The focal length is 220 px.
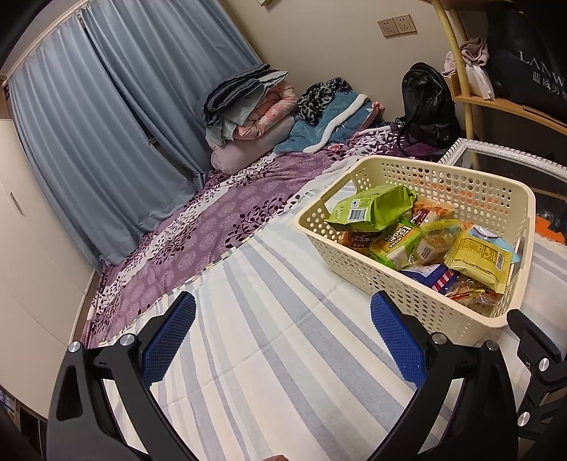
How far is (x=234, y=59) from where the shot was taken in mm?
1220

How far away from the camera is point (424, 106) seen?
528mm

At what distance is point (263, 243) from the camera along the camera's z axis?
1.690ft

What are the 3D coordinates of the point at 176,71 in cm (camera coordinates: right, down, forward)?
(-73.5, -113.0, 108.2)

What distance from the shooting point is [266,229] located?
569mm

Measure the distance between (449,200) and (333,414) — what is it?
0.316m

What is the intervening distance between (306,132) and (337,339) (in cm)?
107.6

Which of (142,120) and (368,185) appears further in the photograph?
(142,120)

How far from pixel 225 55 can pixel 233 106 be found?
26.60 inches

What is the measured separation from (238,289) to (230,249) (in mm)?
285

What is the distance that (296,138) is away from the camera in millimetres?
1170

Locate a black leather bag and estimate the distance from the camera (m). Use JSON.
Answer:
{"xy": [429, 103], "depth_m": 0.495}

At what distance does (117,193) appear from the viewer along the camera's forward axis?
111.3 centimetres

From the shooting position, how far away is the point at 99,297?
942mm

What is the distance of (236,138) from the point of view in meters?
1.141

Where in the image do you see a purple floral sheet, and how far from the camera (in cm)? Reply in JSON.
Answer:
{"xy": [184, 248], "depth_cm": 86.9}

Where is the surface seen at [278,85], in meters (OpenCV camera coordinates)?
(-0.019, -0.850, 1.058)

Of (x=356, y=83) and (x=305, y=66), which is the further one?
(x=305, y=66)
